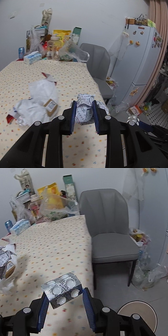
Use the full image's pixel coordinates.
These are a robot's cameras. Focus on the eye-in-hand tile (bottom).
Question: How far is the pill pack at (63,290) from the spot at (95,192)? Tell me briefly.
Answer: Roughly 42.8in.

Question: Give an estimate of the distance between the spot at (67,300) and the spot at (125,218). Tell me briefly.
Answer: Looks like 39.4in.

Question: Compute the depth of the spot at (78,243) in camera coordinates. Tell me briefly.
Answer: About 14.9in from the camera.

